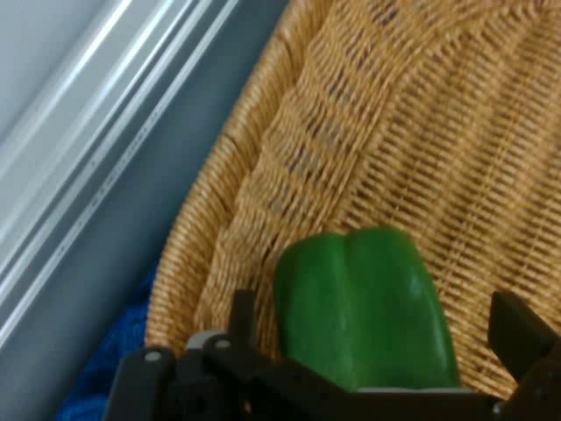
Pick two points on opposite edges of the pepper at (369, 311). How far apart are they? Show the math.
Physical span ≈ 6.1 cm
Edges: (277, 322), (440, 304)
Apparent span = √((440 - 277)² + (322 - 304)²) = 164 px
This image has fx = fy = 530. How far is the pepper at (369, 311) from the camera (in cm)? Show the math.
Distance from the camera = focal length × physical span / apparent span = 530 × 6.1 / 164 = 19.7 cm
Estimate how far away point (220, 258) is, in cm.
23.5
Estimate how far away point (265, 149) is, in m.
0.243
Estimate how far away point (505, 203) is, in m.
0.261
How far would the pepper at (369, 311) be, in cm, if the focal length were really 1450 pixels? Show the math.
Distance from the camera = focal length × physical span / apparent span = 1450 × 6.1 / 164 = 53.9 cm
